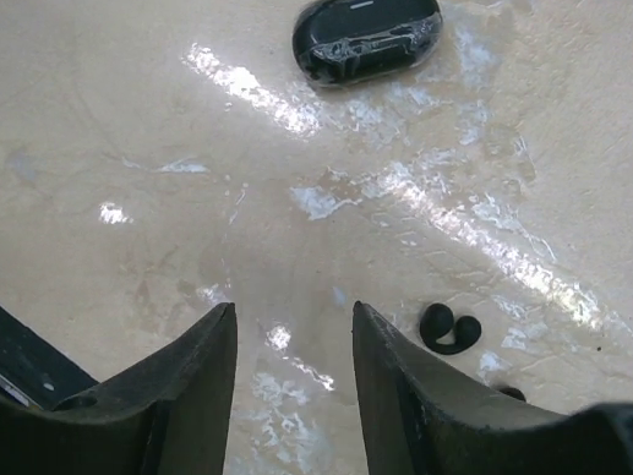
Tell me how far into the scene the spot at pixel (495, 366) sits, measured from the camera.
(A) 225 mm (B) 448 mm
A
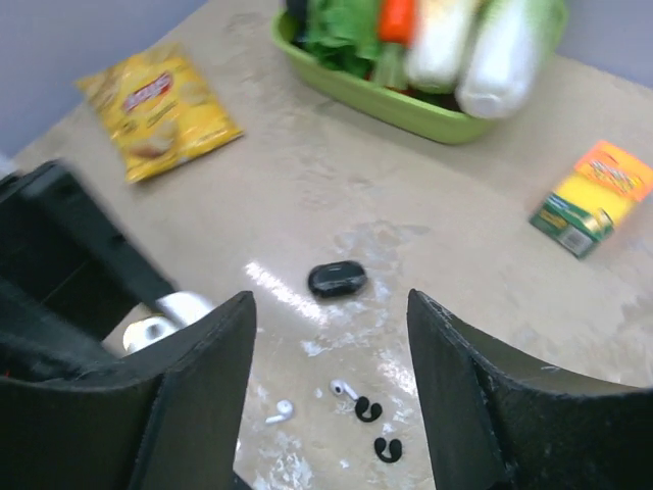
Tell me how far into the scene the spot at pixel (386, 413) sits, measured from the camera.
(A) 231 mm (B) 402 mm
B
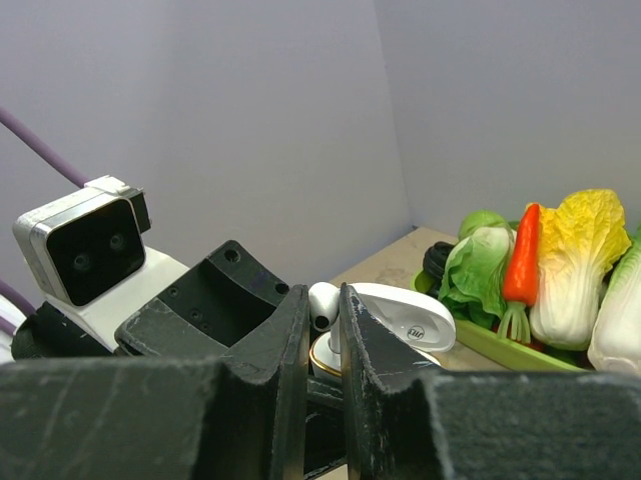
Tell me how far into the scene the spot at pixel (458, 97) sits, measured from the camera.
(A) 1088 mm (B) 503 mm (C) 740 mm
C
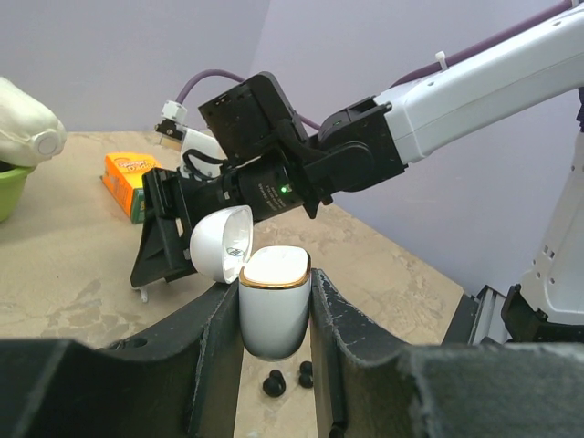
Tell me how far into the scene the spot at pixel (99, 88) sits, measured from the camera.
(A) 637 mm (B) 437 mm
A
